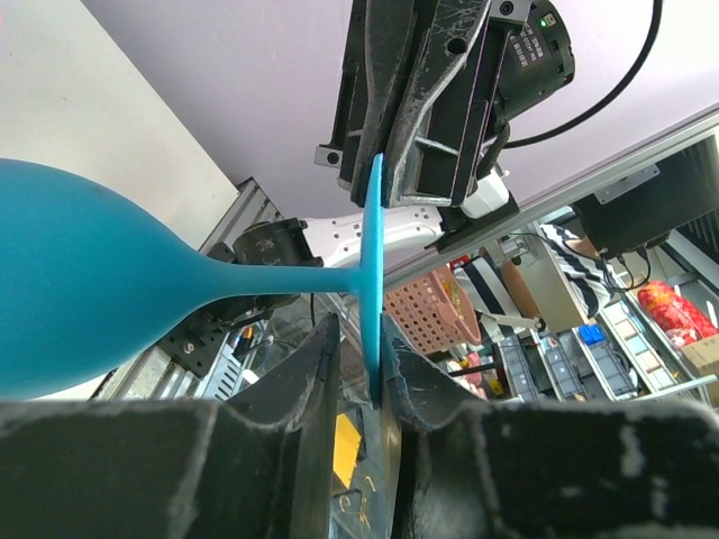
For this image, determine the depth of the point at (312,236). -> 48.0 cm
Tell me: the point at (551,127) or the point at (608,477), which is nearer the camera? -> The point at (608,477)
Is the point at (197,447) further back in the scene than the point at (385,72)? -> No
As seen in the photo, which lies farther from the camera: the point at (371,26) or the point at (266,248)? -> The point at (266,248)
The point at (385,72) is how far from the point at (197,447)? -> 15.8 cm
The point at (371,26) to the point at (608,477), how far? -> 18.2 cm
